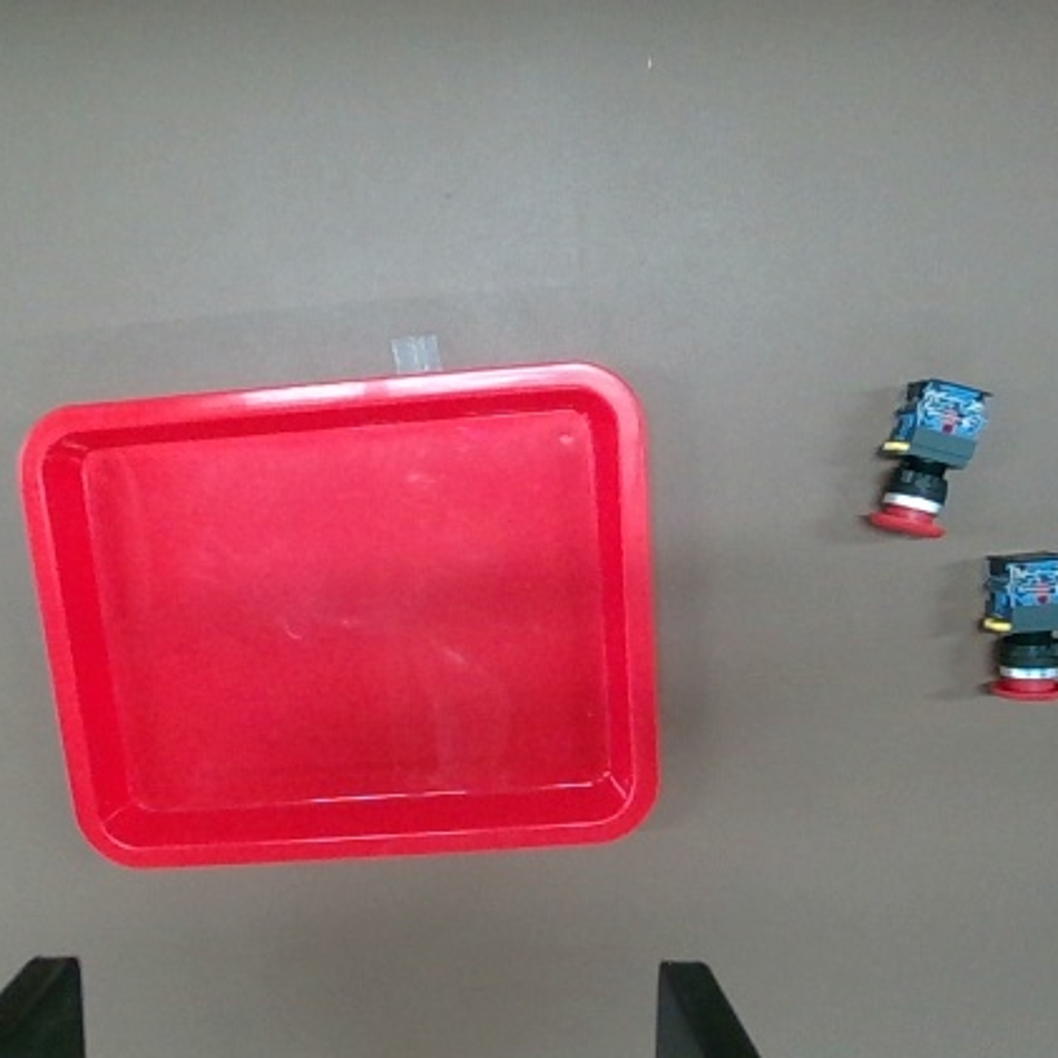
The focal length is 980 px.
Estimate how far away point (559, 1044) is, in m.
0.603
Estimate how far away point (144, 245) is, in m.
0.518
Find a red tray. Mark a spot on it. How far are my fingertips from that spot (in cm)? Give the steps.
Where the fingertips would meet: at (373, 982), depth ~ 16.4 cm
Red tray: at (345, 614), depth ~ 55.3 cm
Forward = object depth - fingertip depth = 55.3 - 16.4 = 38.9 cm
Right of the fingertips ~ -4.0 cm
Down from the fingertips ~ -6.2 cm
Straight-line distance = sqrt(forward**2 + right**2 + down**2) = sqrt(38.9**2 + (-4.0)**2 + (-6.2)**2) = 39.6 cm
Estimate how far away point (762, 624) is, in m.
0.546
